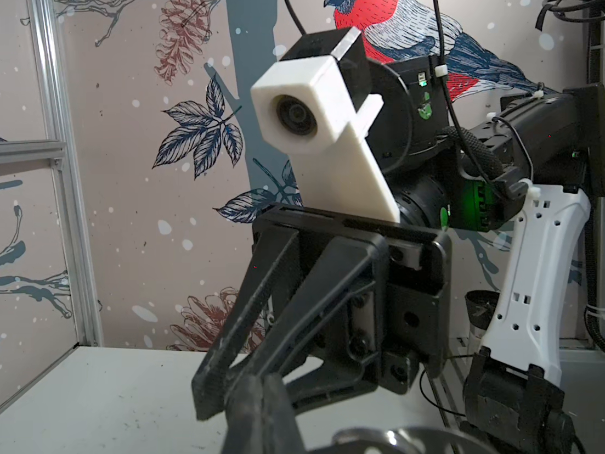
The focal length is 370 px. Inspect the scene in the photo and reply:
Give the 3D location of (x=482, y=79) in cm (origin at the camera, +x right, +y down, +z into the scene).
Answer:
(30.1, -23.6, 64.6)

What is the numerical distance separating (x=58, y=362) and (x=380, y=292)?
2.743ft

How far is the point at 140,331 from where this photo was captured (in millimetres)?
852

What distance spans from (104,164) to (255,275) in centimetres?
73.2

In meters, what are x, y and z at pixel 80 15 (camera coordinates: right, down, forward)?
(-0.458, -0.407, 0.674)

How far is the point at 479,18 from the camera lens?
0.622 m

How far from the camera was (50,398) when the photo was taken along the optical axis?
0.643 metres

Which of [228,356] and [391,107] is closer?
[228,356]

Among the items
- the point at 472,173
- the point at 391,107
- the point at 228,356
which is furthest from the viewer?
the point at 472,173

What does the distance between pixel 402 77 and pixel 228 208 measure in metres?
0.574

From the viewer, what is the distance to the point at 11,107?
2.101 ft

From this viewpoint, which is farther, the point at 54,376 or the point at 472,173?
the point at 54,376

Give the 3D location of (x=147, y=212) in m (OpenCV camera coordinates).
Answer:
(-0.338, -0.029, 0.770)

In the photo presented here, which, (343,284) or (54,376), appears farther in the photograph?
(54,376)

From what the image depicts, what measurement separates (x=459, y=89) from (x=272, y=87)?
611 mm

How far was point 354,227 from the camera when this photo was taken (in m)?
0.187

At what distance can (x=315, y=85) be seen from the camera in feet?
0.425

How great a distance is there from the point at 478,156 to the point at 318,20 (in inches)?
18.87

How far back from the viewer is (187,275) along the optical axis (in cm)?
79.7

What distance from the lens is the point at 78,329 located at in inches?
32.89

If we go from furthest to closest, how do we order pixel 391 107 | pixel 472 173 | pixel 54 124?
1. pixel 54 124
2. pixel 472 173
3. pixel 391 107

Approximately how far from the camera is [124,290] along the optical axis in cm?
82.8

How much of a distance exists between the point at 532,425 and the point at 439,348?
0.963ft
